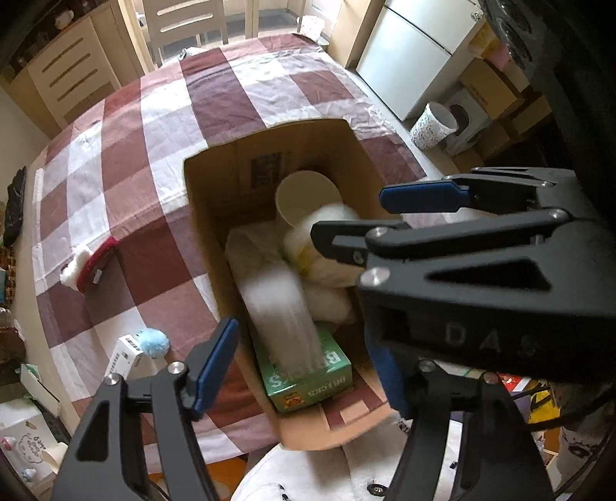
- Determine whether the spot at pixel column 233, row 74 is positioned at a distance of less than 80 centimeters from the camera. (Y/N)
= Y.
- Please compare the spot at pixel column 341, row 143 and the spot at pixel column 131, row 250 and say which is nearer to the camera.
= spot at pixel column 341, row 143
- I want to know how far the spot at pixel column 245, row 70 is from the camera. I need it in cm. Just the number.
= 38.0
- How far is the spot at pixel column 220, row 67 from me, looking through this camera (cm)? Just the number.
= 37.4
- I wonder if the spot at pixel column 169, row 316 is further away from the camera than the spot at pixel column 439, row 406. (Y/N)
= Y.
